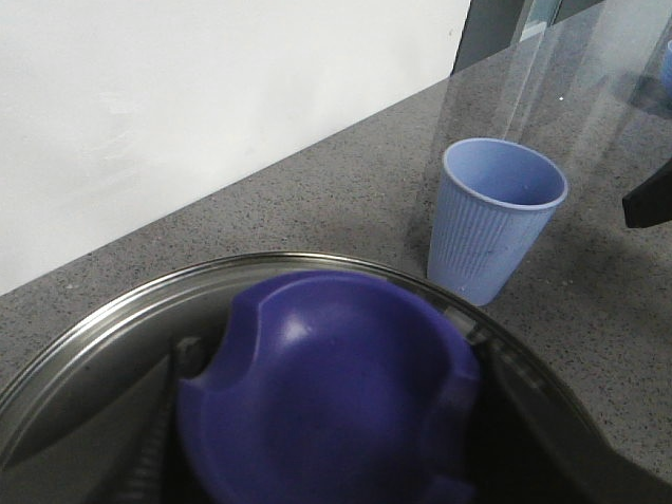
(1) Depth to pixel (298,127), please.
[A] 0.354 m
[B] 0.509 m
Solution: B
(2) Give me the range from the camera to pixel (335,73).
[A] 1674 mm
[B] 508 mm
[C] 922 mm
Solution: B
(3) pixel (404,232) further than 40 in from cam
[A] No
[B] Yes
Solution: A
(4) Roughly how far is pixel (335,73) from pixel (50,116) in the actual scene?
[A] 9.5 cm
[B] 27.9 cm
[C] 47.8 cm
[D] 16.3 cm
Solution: B
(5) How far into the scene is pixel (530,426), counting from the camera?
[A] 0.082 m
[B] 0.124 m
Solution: A
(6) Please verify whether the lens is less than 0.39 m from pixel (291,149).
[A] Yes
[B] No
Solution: B
